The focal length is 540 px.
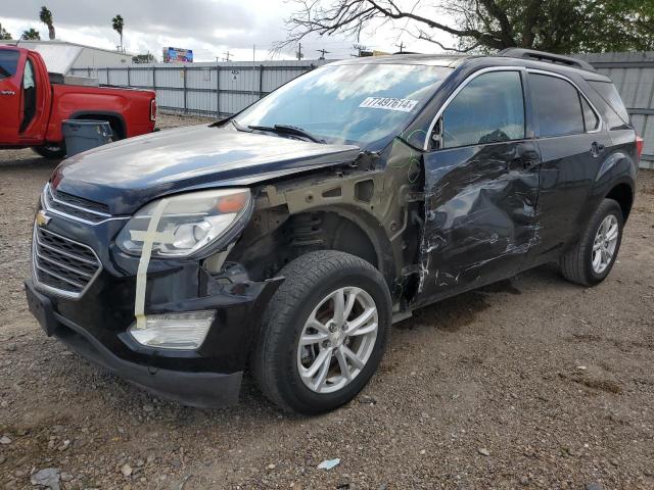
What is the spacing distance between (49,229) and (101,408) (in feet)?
3.03

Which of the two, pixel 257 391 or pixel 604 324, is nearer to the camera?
pixel 257 391

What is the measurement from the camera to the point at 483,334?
12.5ft

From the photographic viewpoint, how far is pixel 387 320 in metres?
2.89

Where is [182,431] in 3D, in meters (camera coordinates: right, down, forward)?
(-0.69, 0.89, 2.58)

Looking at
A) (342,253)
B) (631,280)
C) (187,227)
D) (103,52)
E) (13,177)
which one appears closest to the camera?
(187,227)

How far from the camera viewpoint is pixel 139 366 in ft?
7.46

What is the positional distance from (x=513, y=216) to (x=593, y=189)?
1.16m

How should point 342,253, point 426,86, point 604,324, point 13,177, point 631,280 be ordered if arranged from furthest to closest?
point 13,177 > point 631,280 > point 604,324 > point 426,86 > point 342,253

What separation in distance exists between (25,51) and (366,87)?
308 inches

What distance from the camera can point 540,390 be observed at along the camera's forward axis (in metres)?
3.10

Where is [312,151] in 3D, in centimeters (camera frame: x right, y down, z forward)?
(-8, -47, 274)

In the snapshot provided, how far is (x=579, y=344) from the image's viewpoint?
3.73 m

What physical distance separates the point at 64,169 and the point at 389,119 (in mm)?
1762

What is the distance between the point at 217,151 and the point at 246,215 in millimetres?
633

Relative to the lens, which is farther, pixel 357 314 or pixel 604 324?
pixel 604 324

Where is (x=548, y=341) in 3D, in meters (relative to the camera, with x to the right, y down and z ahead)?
(1.53, 0.67, 3.75)

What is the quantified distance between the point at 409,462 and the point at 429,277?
43.2 inches

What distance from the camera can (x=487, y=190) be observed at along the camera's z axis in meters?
3.35

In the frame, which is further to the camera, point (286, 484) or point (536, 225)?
point (536, 225)

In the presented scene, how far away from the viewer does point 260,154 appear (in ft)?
8.84

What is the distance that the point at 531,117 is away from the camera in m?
3.78

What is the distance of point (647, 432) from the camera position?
9.07 ft
